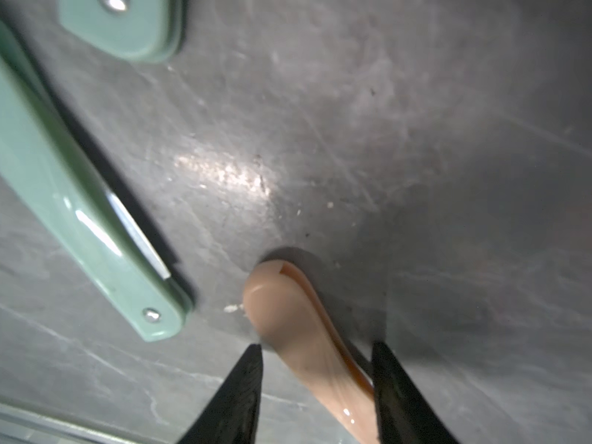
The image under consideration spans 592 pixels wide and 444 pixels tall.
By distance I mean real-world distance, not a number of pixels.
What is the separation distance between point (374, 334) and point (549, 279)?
0.174 ft

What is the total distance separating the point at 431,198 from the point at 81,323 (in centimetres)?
14.3

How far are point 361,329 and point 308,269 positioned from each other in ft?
0.097

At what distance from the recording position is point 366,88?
0.180ft

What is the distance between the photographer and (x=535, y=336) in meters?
0.078

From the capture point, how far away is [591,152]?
0.173 ft

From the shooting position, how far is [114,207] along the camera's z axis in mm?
77

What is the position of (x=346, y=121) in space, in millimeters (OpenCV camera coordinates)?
(12, -22, 59)

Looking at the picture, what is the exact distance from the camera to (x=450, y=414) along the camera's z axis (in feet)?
0.334

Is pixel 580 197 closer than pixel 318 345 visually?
Yes

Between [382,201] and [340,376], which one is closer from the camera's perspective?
[382,201]

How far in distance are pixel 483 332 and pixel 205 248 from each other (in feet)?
0.312

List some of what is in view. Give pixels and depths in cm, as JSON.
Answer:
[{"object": "pink knife", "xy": [288, 319], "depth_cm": 8.2}]

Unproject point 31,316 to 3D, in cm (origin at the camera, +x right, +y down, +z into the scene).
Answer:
(-11.4, 3.8, 11.5)

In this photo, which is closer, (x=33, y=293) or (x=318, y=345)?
(x=318, y=345)

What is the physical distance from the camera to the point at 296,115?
0.197ft

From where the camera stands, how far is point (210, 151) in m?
0.068

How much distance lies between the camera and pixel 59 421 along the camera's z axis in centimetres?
15.9
